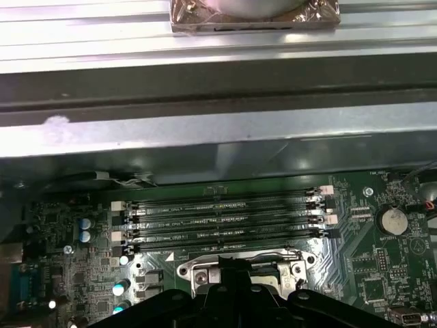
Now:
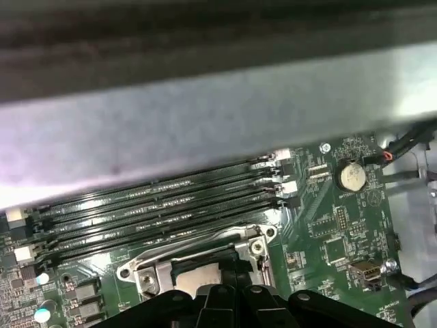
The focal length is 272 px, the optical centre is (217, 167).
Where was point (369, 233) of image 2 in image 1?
[410, 280]
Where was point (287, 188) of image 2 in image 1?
[329, 219]
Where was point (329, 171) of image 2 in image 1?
[371, 214]
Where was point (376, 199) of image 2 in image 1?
[419, 247]
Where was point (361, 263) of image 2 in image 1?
[401, 308]
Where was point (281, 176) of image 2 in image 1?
[324, 209]
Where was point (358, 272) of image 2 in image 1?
[397, 316]
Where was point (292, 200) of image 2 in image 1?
[333, 231]
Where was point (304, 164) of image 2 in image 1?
[347, 203]
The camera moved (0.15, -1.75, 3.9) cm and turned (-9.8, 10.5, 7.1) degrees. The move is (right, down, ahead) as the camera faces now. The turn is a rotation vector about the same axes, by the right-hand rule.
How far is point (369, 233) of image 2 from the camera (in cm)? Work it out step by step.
In image 1: (410, 280)
Lens distortion: small
With the camera's turn undone = (410, 280) rotated by (9.8, -10.5, -7.1) degrees = (344, 202)
Shift in y = 202 - 233 = -31 px
Pixels from centre = 202 - 167 = 35 px
Depth = (focal length · move down - pixels from centre · move ahead) / shift = (272 · (-1.75) - 35 · 3.9) / (-31) = (-476 - 136.5) / (-31) = -612.5 / (-31) = 19.8 cm
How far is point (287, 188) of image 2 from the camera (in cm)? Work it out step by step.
In image 1: (329, 219)
Lens distortion: small
With the camera's turn undone = (329, 219) rotated by (9.8, -10.5, -7.1) degrees = (275, 160)
Shift in y = 160 - 188 = -28 px
Pixels from centre = 160 - 167 = -7 px
Depth = (focal length · move down - pixels from centre · move ahead) / shift = (272 · (-1.75) - (-7) · 3.9) / (-28) = (-476 - (-27.3)) / (-28) = -448.7 / (-28) = 16.0 cm
